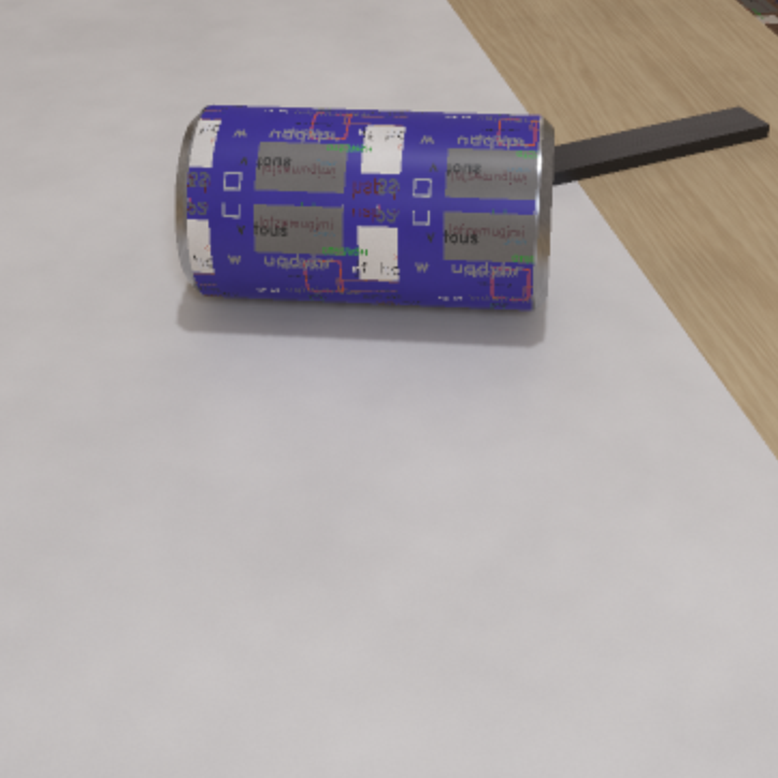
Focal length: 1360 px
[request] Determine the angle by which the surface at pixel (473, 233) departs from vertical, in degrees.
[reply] 16°
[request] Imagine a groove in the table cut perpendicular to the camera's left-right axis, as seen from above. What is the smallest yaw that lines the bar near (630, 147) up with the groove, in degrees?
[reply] 67°
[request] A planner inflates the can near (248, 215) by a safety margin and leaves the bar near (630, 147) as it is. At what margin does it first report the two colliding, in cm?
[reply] 5.1cm
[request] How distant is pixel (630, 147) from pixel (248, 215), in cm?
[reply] 19.7cm
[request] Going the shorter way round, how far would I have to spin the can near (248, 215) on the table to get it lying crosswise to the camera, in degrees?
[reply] 7°
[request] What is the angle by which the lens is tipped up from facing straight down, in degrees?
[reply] 54°
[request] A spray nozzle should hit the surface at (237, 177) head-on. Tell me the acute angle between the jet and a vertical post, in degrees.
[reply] 48°
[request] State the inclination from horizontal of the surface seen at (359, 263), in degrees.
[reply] 84°
